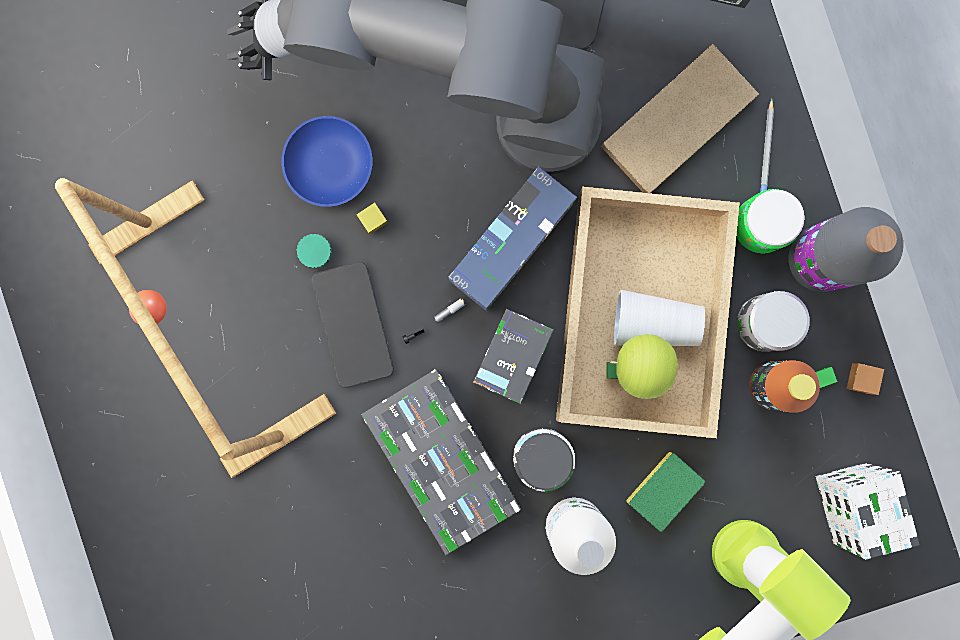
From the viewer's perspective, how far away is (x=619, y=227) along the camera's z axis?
2.03 metres

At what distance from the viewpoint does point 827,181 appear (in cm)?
203.4

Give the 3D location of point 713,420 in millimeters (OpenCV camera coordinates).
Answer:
(295, 127, 1950)

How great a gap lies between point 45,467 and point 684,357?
0.84 m

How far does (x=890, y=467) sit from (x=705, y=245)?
1.242 feet

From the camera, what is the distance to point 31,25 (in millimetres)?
2042

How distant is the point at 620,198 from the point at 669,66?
211mm

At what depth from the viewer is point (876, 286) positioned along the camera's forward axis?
2724 millimetres

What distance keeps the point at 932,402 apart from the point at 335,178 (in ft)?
4.09

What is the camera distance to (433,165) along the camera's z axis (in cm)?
203.5

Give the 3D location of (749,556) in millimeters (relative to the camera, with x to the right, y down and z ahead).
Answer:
(325, 285, 1859)

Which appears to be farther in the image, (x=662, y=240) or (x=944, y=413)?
(x=944, y=413)

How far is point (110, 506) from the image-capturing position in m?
2.02

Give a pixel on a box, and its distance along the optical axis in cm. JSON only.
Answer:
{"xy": [441, 461], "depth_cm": 199.1}

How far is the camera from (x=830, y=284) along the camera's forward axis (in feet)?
6.25

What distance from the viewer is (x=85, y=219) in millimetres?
1611

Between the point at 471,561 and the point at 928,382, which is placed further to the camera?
the point at 928,382
